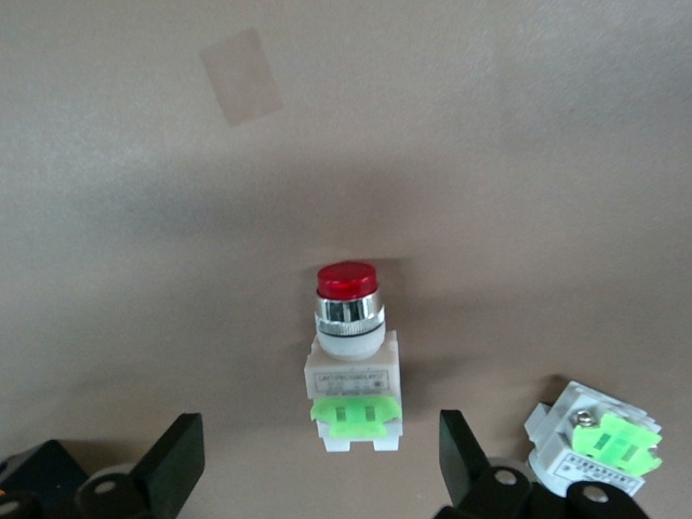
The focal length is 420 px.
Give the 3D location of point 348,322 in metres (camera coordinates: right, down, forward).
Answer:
(0.000, 0.022, 0.157)

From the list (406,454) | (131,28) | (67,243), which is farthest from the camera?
(406,454)

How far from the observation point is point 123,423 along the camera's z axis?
21.3cm

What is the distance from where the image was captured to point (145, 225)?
0.179 m

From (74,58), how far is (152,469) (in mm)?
152

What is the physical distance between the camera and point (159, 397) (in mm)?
206

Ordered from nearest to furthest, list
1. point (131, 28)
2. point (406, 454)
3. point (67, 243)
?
point (131, 28) → point (67, 243) → point (406, 454)

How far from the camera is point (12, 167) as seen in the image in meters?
0.175

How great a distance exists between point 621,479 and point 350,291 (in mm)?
133

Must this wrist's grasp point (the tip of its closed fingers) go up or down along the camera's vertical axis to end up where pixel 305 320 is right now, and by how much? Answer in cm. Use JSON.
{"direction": "up", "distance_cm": 3.7}

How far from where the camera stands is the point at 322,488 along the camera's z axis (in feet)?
0.710

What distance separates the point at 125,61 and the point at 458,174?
0.135m

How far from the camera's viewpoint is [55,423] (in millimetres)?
217

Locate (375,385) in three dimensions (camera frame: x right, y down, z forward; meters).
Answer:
(0.010, 0.047, 0.163)

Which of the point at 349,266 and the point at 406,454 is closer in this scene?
the point at 349,266

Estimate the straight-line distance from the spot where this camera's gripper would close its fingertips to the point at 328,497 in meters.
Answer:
0.081

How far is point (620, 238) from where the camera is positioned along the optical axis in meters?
0.165

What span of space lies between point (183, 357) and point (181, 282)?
38mm

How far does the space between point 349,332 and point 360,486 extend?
104 mm

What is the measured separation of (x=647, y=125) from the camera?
15.2cm

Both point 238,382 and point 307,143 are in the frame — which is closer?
point 307,143

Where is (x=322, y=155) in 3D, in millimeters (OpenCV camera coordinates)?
(-10, -43, 164)

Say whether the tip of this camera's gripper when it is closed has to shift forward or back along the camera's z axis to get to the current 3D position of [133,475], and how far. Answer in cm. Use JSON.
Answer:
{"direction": "back", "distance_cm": 5.1}

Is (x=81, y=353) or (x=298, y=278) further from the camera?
(x=81, y=353)

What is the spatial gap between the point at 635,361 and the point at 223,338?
18.3 centimetres

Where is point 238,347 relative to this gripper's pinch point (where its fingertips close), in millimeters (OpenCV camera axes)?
(-41, -24, 30)

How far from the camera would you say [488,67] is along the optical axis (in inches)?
5.89
